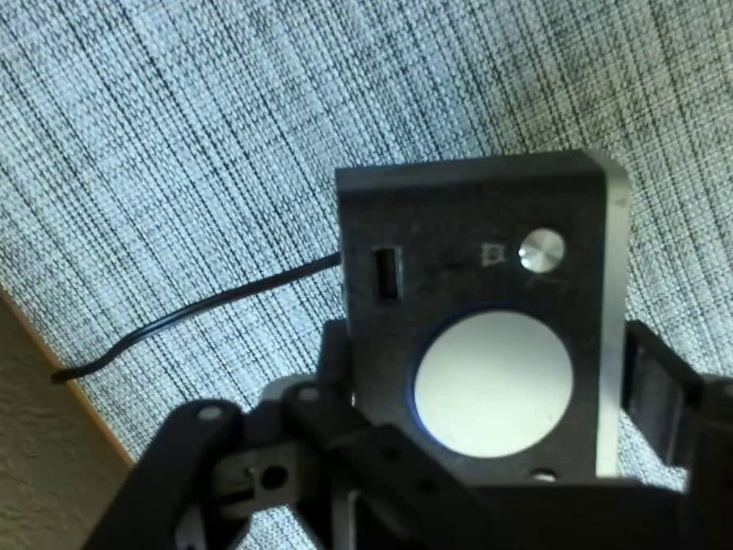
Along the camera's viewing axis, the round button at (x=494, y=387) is 14 cm out.
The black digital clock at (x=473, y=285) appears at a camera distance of 14 cm.
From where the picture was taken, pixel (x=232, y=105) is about 21 cm away.
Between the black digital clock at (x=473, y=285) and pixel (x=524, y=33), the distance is 12 cm.
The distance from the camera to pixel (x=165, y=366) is 24 cm.
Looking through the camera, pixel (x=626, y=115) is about 22 cm away.
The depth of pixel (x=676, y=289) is 24 cm.
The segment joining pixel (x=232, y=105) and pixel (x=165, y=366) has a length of 11 cm.
